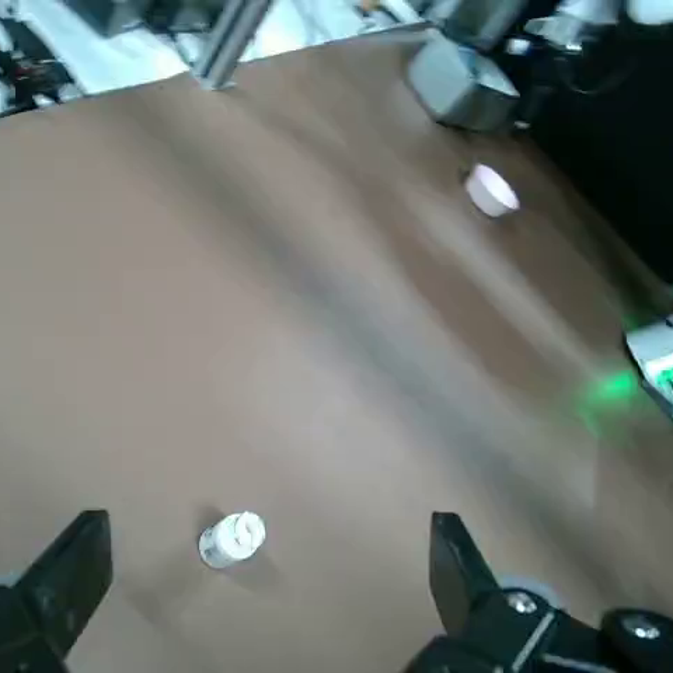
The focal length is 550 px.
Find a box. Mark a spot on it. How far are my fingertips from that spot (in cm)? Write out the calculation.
Where the fingertips would meet: pixel (275, 520), depth ≈ 15.6 cm
Box: pixel (460, 87), depth ≈ 117.8 cm
Ahead = object depth - fingertip depth = 117.8 - 15.6 = 102.2 cm
Right of the fingertips ≈ 34.9 cm
Down from the fingertips ≈ -61.0 cm
Straight-line distance = sqrt(ahead^2 + right^2 + down^2) = sqrt(102.2^2 + 34.9^2 + (-61.0)^2) = 124.0 cm
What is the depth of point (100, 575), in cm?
13.4
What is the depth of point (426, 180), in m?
1.03
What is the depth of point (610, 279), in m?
1.39
